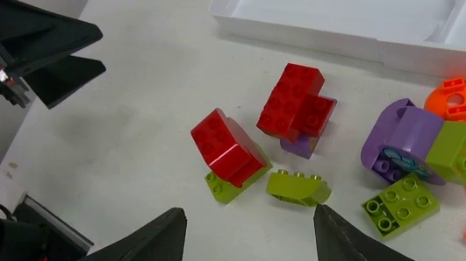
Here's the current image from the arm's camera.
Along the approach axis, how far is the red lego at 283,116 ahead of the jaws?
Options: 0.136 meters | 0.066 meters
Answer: 0.136 meters
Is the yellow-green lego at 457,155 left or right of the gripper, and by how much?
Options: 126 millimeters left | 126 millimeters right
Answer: 126 millimeters right
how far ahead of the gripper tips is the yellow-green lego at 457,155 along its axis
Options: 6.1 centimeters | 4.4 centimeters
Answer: 6.1 centimeters
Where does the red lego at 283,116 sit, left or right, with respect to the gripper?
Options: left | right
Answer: right
